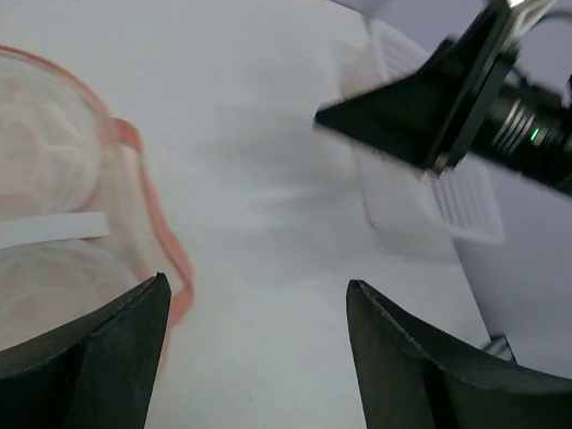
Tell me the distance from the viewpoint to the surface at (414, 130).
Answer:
27.7 centimeters
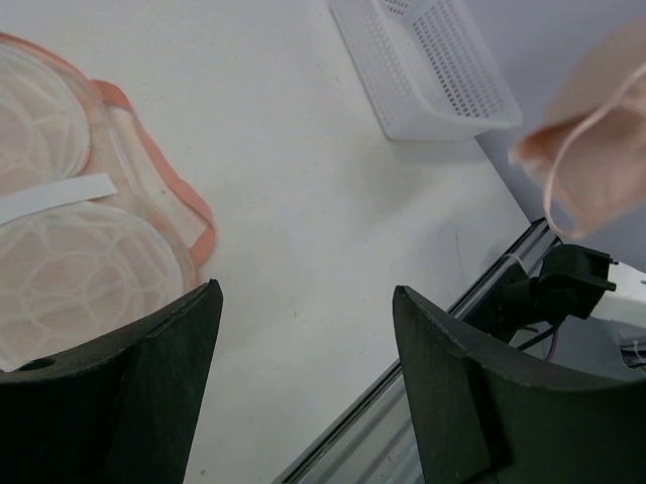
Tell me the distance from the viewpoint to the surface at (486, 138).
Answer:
79.4 centimeters
